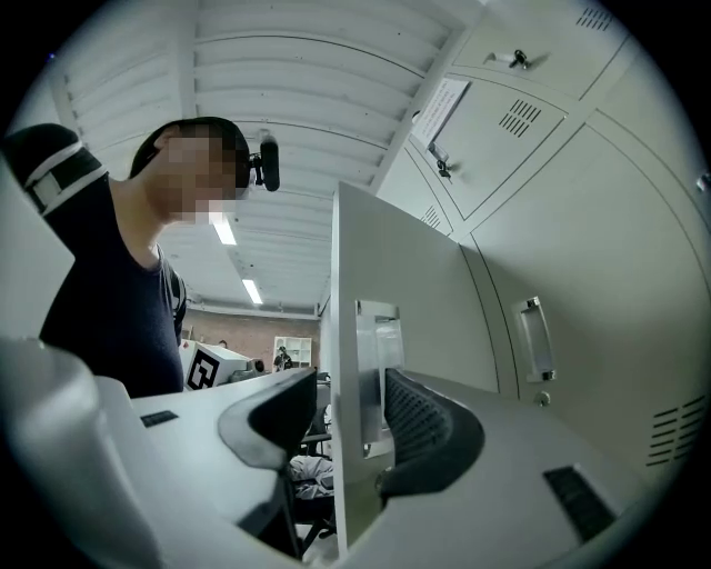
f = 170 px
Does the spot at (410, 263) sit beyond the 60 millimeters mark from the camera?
Yes

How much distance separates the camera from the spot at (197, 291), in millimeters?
About 3420 millimeters from the camera.

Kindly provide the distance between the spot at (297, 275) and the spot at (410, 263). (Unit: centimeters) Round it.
337 centimeters

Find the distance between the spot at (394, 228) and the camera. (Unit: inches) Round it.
The spot at (394, 228) sits about 6 inches away.

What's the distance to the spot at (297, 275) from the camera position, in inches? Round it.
Roughly 130 inches from the viewpoint.

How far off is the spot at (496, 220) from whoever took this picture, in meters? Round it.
Estimated at 0.21 meters.

